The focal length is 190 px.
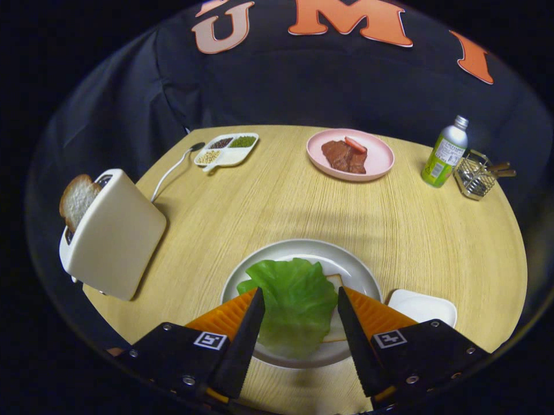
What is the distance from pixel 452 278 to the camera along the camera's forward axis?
0.589ft

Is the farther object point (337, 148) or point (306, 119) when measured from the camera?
point (306, 119)

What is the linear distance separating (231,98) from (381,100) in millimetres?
588

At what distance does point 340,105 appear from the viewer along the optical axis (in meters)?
0.510

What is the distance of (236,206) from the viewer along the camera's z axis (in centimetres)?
35.1

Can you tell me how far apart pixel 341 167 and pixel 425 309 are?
0.322 metres

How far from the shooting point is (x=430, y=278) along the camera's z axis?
195 mm

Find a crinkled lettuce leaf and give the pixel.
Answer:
[292, 305]

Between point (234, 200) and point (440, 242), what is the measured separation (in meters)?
0.391

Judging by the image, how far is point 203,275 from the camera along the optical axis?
0.263 meters

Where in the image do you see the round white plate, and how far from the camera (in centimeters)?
[302,251], 25.6 centimeters

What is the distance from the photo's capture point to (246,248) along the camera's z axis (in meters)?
0.288

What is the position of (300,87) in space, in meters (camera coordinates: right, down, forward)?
(0.061, -0.463, 0.512)

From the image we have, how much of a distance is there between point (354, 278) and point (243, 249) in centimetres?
17.2

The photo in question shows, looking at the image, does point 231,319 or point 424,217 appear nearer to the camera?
point 231,319

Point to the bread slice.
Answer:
(336, 283)

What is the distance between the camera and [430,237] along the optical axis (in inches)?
9.45

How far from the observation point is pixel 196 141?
59.4 cm

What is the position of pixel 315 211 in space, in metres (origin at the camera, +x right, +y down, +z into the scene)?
(0.065, 0.008, 0.316)

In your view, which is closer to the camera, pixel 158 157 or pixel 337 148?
pixel 337 148
